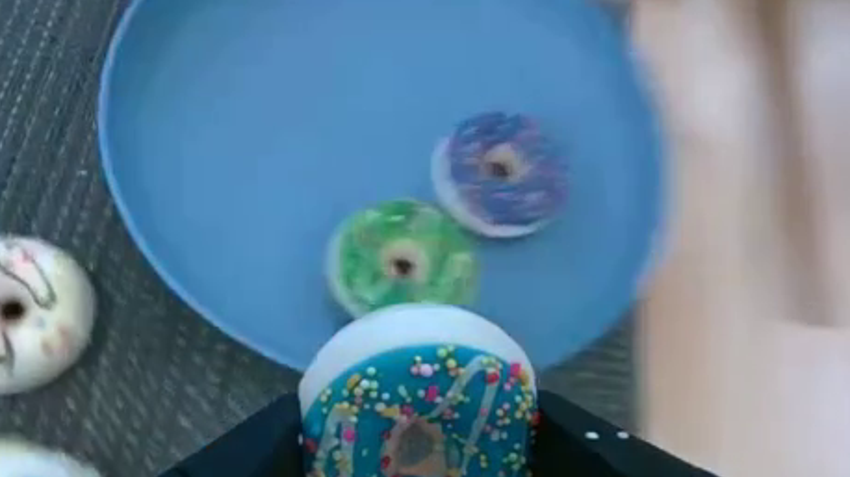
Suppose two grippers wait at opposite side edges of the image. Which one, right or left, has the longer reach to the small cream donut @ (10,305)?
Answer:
Right.
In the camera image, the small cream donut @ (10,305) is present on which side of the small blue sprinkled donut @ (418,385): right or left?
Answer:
Left.
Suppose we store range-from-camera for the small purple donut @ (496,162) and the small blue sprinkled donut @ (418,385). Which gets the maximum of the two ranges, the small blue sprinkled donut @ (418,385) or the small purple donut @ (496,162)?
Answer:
The small purple donut.
